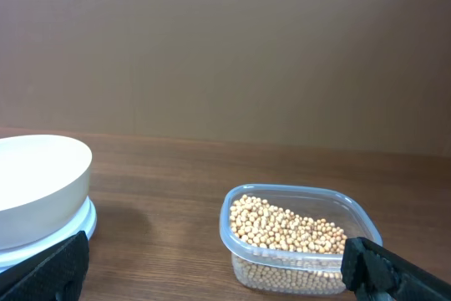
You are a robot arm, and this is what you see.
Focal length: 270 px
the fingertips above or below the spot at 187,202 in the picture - below
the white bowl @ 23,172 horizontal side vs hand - left
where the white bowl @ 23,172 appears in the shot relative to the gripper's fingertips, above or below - above
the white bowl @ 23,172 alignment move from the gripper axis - 10.5 inches left, 4.2 inches down
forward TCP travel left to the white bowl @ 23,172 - 9.5 inches
